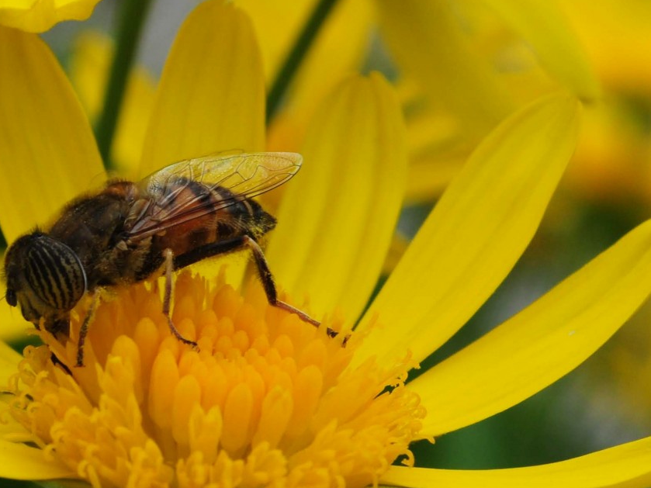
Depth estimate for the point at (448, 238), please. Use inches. 3 inches.
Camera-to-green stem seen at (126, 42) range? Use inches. 4 inches.
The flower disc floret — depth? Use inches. 3 inches.
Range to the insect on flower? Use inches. 3 inches.
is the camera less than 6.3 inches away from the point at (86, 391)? Yes.
